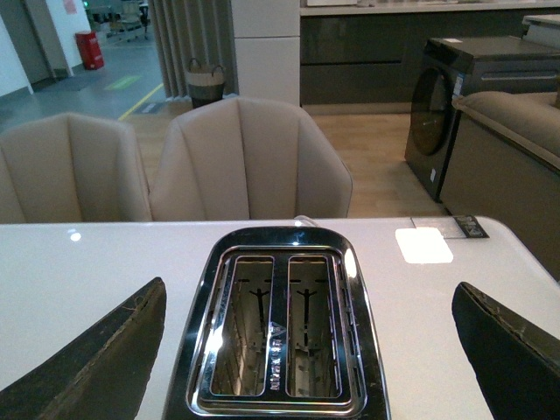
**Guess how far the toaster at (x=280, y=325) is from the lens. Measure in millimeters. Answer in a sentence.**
The camera is separated from the toaster at (x=280, y=325) by 278 mm.

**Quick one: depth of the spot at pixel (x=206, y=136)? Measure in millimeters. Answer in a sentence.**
Relative to the camera, the spot at pixel (x=206, y=136) sits at a depth of 852 mm.

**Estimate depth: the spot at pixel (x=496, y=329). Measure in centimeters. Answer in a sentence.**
The depth of the spot at pixel (x=496, y=329) is 8.2 cm.

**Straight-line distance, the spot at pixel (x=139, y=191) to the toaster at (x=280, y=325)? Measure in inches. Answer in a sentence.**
Measured in 3D, the distance from the spot at pixel (x=139, y=191) to the toaster at (x=280, y=325) is 23.9 in.

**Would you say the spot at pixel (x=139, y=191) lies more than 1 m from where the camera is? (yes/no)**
No.

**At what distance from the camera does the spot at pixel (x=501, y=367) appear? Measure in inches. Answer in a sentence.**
The spot at pixel (x=501, y=367) has a depth from the camera of 3.2 in.

